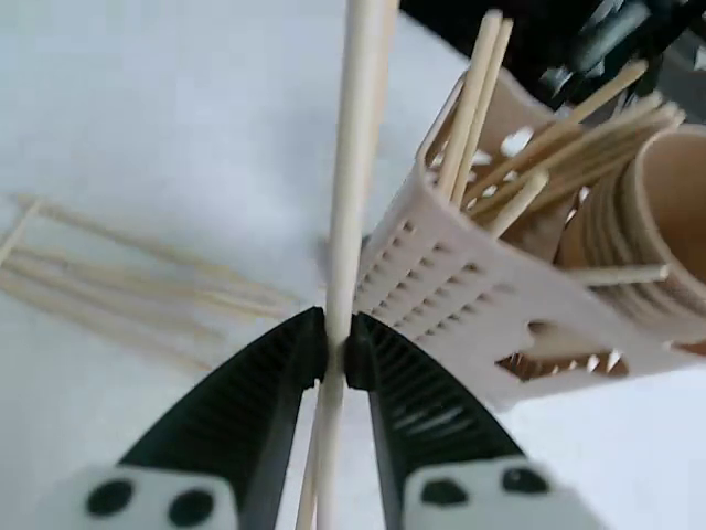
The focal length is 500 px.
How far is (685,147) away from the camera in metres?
0.185

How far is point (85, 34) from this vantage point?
0.349 metres

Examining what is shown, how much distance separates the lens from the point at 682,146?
0.185 m

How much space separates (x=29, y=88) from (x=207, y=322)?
19.6 centimetres

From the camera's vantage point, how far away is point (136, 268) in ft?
0.980

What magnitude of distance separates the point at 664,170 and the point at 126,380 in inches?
10.96

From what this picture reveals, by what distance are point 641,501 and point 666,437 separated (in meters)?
0.051

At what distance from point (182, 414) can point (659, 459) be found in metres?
0.357

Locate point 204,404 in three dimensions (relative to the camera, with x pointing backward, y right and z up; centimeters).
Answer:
(-9.8, -3.1, -2.7)

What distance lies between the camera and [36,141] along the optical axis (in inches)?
12.29

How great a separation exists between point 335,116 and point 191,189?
0.408 feet

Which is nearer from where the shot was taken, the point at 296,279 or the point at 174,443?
the point at 174,443

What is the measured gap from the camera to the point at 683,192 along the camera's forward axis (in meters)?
0.201

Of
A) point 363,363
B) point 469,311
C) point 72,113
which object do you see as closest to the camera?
point 363,363

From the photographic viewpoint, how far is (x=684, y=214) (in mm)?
207

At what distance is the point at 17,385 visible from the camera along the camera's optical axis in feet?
0.853

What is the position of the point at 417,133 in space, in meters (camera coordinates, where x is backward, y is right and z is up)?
(-0.394, 0.045, 0.105)

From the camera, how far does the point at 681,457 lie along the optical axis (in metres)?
0.345

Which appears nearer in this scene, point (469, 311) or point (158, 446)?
point (158, 446)

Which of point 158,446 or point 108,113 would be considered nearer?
point 158,446

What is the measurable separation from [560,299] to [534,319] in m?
0.025

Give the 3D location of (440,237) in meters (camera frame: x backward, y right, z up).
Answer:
(-0.204, 0.033, 0.011)

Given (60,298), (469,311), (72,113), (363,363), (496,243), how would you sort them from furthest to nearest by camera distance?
(72,113) > (60,298) > (469,311) > (496,243) > (363,363)
